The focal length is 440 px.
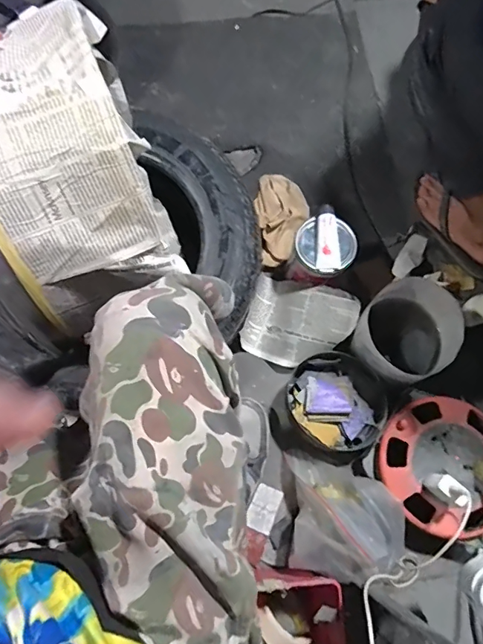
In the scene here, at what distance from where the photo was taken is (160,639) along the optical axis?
34.5 cm

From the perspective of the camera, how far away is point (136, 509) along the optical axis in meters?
0.335

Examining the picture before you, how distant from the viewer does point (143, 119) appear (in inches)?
31.45

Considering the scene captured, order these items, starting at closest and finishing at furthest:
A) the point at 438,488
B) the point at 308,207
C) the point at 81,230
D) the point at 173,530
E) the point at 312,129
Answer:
the point at 173,530
the point at 81,230
the point at 438,488
the point at 308,207
the point at 312,129

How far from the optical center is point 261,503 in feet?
2.424

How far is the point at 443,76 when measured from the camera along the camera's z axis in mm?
572

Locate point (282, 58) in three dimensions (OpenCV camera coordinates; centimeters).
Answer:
(9.9, -63.1, 105.9)

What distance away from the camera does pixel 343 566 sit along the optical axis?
0.592 meters

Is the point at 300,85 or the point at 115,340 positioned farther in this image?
the point at 300,85

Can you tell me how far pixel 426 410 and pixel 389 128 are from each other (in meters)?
0.629

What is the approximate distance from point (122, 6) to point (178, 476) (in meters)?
1.258

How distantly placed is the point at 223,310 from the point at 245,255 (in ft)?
0.725

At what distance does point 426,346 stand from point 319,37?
0.812m

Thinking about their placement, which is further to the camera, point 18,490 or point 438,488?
point 438,488

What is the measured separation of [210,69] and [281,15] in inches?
10.23

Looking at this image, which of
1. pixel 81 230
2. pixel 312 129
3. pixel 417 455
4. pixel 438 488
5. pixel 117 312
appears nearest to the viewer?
pixel 117 312

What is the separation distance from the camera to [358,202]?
3.041 feet

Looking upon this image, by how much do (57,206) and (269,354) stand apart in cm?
46.0

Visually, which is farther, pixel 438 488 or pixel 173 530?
pixel 438 488

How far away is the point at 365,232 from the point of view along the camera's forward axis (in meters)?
0.895

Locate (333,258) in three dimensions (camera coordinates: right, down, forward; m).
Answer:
(0.150, -0.104, 0.721)

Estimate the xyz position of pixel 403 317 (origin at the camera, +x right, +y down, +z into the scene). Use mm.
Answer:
(283, -8, 776)

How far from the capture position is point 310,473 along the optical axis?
28.17 inches
